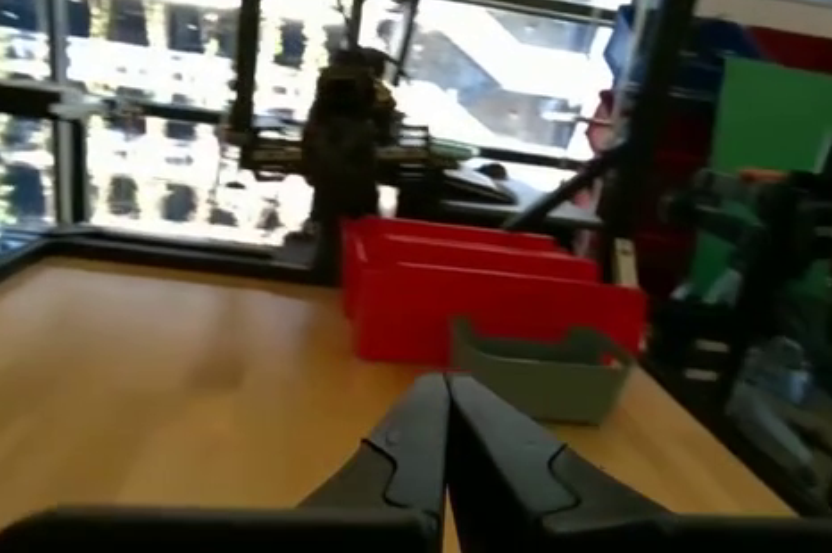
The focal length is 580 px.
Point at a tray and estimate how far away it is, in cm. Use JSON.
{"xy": [541, 366], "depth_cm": 46.7}
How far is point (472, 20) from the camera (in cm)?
293.4
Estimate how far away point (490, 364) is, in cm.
46.4
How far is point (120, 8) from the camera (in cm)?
288.1
